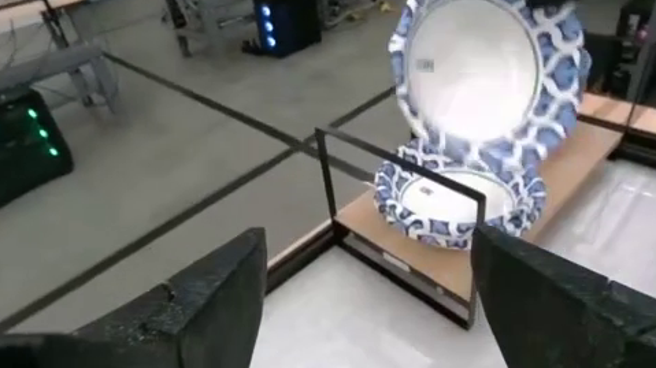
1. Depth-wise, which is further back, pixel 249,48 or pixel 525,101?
Pixel 249,48
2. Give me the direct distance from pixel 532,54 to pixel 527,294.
0.48m
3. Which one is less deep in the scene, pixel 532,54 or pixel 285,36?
Pixel 532,54
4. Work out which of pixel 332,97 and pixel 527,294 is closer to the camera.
Pixel 527,294
